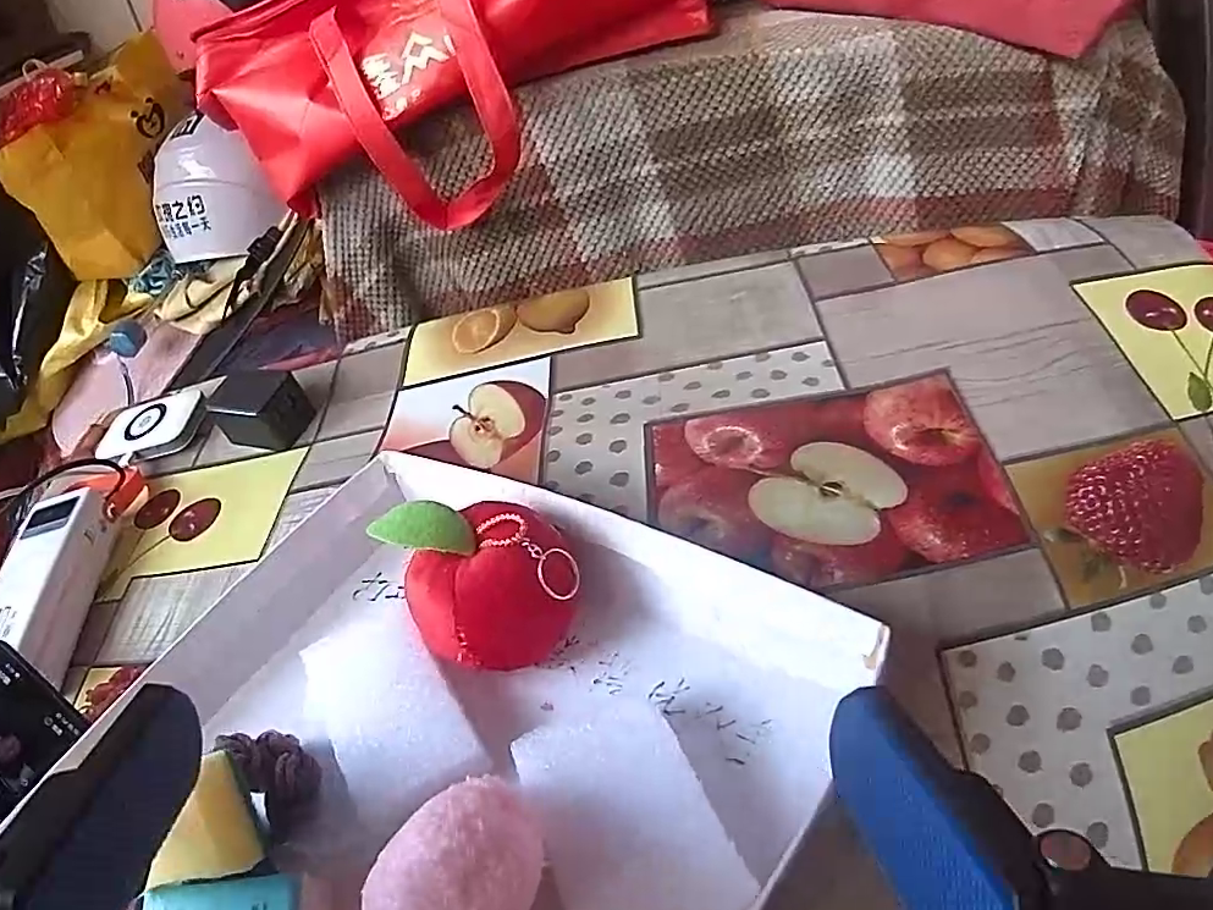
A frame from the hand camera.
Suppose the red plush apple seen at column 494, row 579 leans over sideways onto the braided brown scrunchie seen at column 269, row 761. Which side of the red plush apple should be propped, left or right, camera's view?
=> left
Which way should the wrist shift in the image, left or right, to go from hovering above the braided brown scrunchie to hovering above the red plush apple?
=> right
